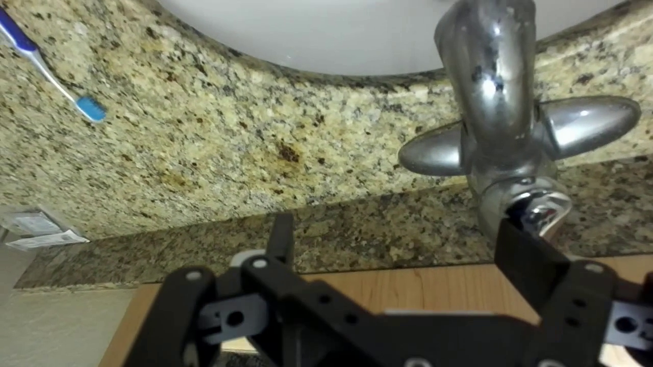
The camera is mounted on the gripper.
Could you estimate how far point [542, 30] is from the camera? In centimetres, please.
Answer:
~22.6 cm.
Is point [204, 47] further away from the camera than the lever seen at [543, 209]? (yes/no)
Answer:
Yes.
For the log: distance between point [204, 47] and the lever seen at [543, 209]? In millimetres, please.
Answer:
~240 mm.
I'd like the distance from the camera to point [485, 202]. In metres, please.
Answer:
~0.225 m.
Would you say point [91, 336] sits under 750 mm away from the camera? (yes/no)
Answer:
Yes.
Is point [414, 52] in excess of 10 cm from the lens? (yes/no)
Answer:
Yes.
